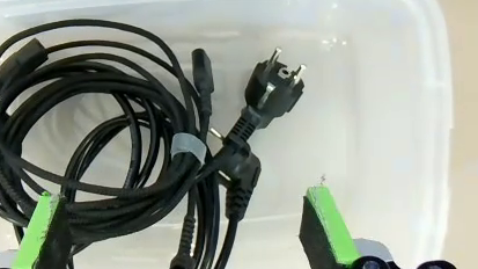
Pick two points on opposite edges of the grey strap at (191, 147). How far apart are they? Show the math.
Physical size ~ 2.0 cm
Edges: (171, 143), (206, 151)
Size in pixels = sqrt((206 - 171)**2 + (151 - 143)**2) = 36 px
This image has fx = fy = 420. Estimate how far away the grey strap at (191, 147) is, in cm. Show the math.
Depth = focal length * physical size / size in pixels = 420 * 2.0 / 36 = 23.3 cm
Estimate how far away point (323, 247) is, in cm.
11.5
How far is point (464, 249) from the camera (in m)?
0.313
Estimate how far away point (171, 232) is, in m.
0.311
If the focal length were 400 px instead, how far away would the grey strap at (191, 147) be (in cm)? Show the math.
Depth = focal length * physical size / size in pixels = 400 * 2.0 / 36 = 22.2 cm
